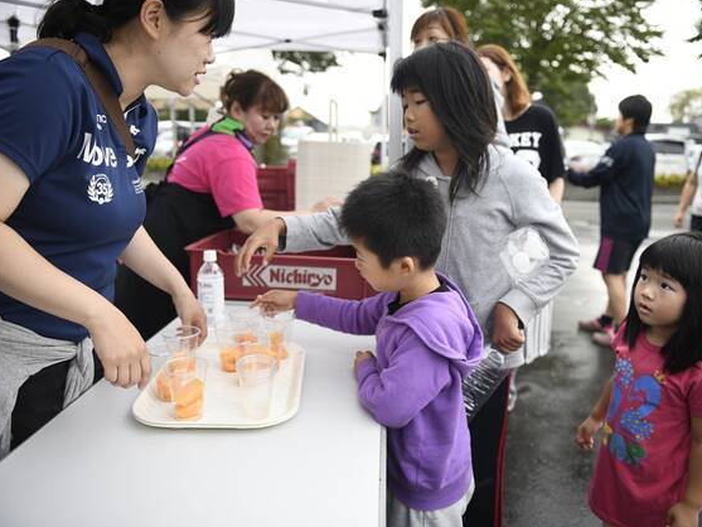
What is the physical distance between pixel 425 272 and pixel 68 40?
93 centimetres

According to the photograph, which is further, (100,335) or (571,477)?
(571,477)

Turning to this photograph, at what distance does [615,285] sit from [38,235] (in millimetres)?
4016

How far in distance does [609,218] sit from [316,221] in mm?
3108

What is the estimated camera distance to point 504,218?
1681 mm

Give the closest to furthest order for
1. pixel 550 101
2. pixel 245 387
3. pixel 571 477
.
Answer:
pixel 245 387, pixel 571 477, pixel 550 101

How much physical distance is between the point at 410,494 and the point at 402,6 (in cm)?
232

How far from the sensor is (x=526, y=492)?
2.60 meters

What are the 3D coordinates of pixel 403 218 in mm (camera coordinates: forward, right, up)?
(1301, 125, 105)

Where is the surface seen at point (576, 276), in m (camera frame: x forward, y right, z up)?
(6.52, 2.68, -0.16)

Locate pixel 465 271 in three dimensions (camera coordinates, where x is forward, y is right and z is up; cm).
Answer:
(170, 35, -3)

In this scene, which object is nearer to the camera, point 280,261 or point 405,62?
point 405,62

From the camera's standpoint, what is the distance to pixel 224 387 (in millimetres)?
1409

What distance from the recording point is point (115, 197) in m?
1.21

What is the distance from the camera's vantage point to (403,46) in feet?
9.47

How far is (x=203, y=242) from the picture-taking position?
227 cm

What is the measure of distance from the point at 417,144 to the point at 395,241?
0.52 metres

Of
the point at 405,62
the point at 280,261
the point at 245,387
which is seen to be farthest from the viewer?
the point at 280,261

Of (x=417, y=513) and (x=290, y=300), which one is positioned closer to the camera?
(x=417, y=513)

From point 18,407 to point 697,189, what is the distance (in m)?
5.36

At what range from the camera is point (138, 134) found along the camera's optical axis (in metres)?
1.48

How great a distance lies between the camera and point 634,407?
63.2 inches

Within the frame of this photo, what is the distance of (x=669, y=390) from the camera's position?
1.53 meters
